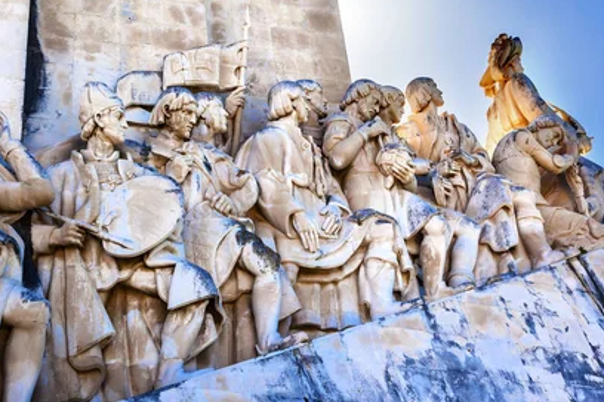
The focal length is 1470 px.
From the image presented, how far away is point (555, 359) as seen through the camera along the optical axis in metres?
10.1

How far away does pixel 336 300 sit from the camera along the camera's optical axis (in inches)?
429

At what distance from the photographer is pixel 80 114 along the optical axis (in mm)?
10819

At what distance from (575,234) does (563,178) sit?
0.87 m

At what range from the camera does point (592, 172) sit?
42.7 ft

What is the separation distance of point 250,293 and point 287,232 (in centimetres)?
71

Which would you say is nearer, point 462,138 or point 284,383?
point 284,383

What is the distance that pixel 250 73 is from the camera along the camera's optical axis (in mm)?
13095

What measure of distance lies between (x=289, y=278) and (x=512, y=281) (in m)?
1.61

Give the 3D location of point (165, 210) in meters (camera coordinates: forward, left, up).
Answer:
(10.09, 0.94, -0.07)

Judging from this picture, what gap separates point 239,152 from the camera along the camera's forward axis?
1146 centimetres

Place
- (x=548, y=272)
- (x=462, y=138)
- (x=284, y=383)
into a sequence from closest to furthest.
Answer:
(x=284, y=383)
(x=548, y=272)
(x=462, y=138)

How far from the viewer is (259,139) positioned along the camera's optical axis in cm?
1148

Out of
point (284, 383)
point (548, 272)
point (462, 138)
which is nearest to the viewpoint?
point (284, 383)

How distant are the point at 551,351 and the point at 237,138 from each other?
3275 mm

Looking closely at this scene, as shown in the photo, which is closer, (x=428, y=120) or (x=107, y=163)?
(x=107, y=163)

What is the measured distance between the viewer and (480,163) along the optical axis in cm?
1248

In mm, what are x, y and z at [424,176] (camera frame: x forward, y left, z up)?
(12567, -1040, 208)

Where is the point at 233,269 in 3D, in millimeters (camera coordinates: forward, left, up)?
(10360, 485, -485)

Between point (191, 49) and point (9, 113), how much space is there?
6.51 feet

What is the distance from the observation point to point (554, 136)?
12.9m

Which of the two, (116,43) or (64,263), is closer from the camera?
(64,263)

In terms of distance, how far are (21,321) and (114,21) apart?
4.10 m
